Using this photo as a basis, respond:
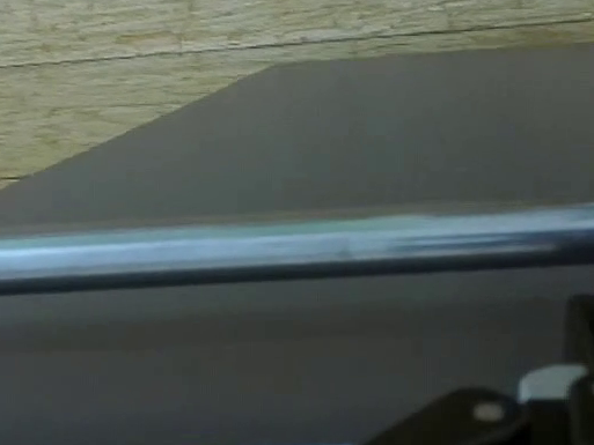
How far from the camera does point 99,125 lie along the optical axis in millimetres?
1132

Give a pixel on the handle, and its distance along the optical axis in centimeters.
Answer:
[441,238], 17.7 centimeters

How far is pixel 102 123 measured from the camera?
3.706 ft

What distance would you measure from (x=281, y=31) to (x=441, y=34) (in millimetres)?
190

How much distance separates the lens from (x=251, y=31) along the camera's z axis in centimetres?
104.7

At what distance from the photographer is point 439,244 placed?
0.177m

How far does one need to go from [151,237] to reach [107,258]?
11 mm

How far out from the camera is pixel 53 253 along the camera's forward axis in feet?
0.650

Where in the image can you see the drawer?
(453, 130)

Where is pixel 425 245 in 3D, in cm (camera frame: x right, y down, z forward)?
(2.7, 0.5, 17.8)

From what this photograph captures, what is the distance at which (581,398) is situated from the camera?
11.8 cm

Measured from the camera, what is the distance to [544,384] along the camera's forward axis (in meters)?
0.133

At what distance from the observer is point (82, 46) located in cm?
110.3

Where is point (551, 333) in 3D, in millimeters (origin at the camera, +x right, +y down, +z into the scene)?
(60, 26, 194)
